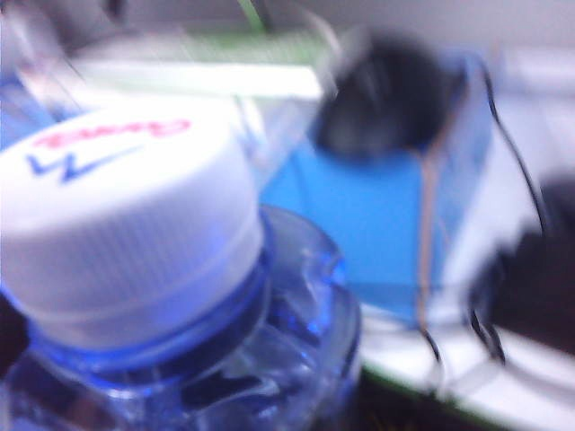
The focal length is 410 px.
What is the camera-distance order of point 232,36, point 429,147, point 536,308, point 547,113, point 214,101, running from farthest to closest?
1. point 232,36
2. point 547,113
3. point 214,101
4. point 536,308
5. point 429,147

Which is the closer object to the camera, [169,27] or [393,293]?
[393,293]

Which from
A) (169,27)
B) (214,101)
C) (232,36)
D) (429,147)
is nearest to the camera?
(429,147)

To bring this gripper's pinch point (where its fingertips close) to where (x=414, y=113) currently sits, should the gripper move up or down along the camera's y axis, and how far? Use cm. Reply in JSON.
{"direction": "up", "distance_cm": 8.7}

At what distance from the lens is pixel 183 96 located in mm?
276

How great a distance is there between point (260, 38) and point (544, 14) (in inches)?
9.06

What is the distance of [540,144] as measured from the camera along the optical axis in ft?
1.132

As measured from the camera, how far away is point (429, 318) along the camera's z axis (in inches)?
9.80

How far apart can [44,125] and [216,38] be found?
172 mm

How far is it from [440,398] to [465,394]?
0.52 inches

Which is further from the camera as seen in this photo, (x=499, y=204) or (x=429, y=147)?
(x=499, y=204)

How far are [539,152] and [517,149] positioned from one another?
0.65 inches

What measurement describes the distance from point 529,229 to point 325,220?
0.136 metres

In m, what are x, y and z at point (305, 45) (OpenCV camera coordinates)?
(0.011, -0.137, 0.331)

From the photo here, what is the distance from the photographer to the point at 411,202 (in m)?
0.206

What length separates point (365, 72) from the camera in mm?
205

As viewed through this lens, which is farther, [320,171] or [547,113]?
[547,113]

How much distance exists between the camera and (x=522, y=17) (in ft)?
1.045

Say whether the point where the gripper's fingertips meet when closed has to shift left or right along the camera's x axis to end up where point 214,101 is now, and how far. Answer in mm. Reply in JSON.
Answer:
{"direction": "left", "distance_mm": 41}

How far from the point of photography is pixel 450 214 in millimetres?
252

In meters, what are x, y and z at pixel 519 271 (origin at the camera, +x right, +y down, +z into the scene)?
(0.133, 0.034, 0.241)

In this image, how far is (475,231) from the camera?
0.311m

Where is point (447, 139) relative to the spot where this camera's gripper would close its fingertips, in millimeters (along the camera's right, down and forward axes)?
(88, -75, 113)

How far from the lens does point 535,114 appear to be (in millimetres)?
337

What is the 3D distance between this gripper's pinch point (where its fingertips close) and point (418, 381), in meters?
0.164

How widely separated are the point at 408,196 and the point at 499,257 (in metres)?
0.090

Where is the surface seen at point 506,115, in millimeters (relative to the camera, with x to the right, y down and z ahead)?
(181, -84, 348)
